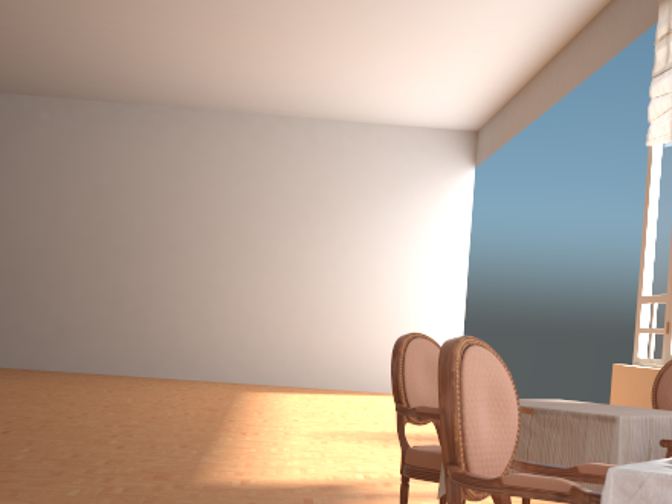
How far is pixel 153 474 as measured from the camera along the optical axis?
7870mm

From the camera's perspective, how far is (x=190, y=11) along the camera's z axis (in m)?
13.9

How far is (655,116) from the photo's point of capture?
9.78m

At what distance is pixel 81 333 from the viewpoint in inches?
788

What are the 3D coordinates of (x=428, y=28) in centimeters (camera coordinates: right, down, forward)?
(94, -224, 1385)

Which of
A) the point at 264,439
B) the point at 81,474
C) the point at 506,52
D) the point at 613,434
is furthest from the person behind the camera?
the point at 506,52

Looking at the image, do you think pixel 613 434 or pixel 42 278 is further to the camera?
pixel 42 278

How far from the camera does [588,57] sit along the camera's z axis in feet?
42.5

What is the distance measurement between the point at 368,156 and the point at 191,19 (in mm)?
6460

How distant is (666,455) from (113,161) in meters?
16.1

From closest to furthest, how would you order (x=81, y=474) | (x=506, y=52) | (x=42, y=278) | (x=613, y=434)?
(x=613, y=434) < (x=81, y=474) < (x=506, y=52) < (x=42, y=278)

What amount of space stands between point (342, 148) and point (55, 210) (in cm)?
432

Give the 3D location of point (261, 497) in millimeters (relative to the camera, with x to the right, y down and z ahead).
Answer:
(-395, 1305, 7148)

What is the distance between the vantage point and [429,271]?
20277 millimetres

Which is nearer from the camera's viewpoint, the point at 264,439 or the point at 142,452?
the point at 142,452

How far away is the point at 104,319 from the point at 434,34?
8083mm

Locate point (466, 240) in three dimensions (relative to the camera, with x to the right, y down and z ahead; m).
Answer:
(1.96, -0.17, 20.33)

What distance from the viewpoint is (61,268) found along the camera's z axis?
790 inches

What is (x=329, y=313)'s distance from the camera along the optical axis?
66.2ft

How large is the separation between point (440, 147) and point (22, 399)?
8.86 m

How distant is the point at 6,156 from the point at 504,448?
57.8ft

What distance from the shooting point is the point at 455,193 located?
2036 centimetres

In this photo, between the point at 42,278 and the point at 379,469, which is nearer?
the point at 379,469
